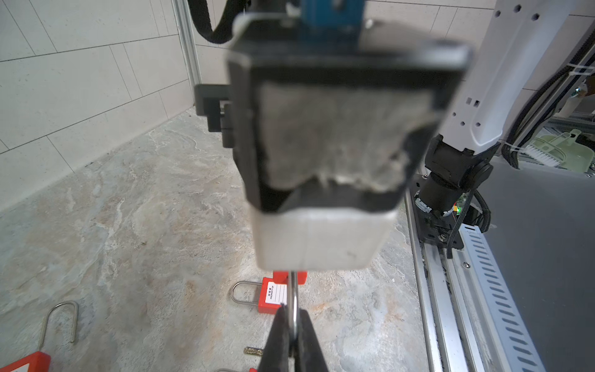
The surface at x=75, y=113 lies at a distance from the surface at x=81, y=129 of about 0.035 metres.
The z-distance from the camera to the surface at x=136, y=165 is 0.497 metres.
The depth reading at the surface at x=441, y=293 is 0.310 metres.
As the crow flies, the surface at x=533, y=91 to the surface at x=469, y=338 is 0.618 metres.
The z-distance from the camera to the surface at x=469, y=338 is 0.270 metres.
